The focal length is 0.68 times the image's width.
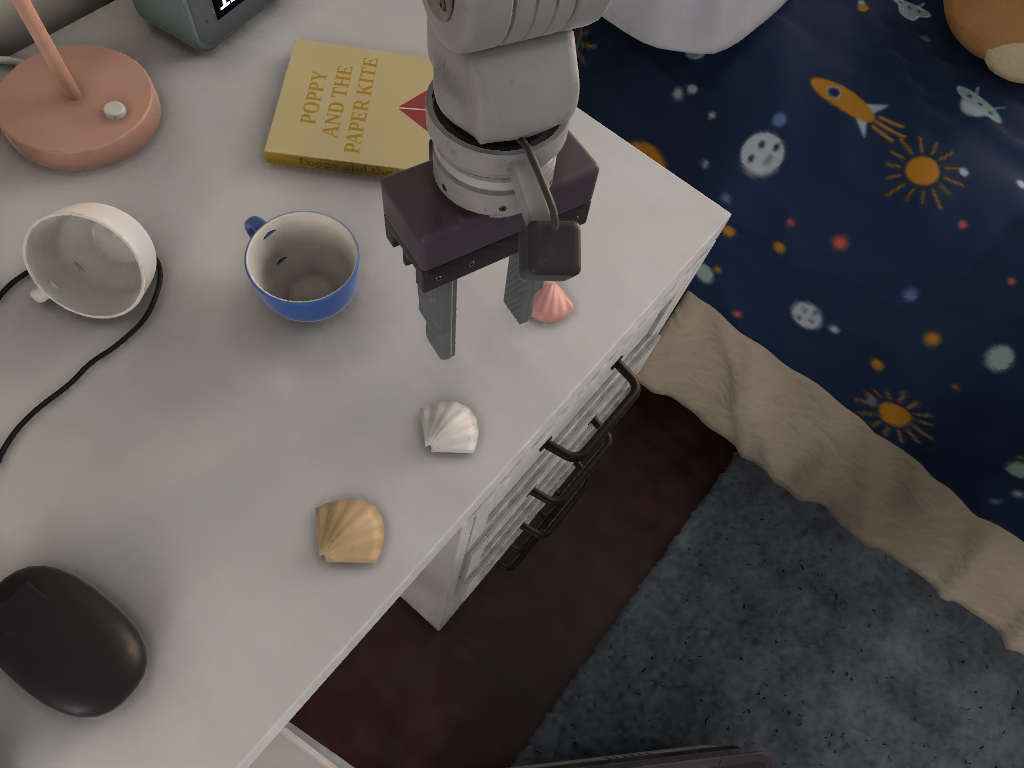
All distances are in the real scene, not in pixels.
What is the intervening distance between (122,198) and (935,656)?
137.4cm

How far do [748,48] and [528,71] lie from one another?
2.019 ft

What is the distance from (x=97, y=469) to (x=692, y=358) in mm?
872

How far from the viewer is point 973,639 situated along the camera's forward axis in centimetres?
123.6

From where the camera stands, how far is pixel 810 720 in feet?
3.772

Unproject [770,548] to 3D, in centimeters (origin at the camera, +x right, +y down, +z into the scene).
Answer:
(46.3, 29.5, 126.4)

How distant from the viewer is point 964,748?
3.803ft

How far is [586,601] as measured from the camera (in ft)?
3.924

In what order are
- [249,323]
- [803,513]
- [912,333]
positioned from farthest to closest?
1. [803,513]
2. [912,333]
3. [249,323]

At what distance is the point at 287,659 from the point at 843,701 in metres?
1.062

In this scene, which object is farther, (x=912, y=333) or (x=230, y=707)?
(x=912, y=333)

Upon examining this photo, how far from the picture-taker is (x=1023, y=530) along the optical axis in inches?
34.03

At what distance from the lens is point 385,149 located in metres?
0.599

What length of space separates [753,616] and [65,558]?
1.072 meters

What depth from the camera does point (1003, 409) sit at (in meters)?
0.766

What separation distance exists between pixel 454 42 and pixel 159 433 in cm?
35.0

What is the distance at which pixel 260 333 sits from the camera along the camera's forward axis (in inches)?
20.81

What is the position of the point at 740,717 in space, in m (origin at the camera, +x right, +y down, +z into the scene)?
(0.370, 0.539, 1.141)

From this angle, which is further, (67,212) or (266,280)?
(266,280)

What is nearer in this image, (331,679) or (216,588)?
(216,588)

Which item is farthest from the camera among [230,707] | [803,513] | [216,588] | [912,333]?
[803,513]

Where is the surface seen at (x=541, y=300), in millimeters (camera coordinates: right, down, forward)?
(23, -66, 558)

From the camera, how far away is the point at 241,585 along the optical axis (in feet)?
1.483
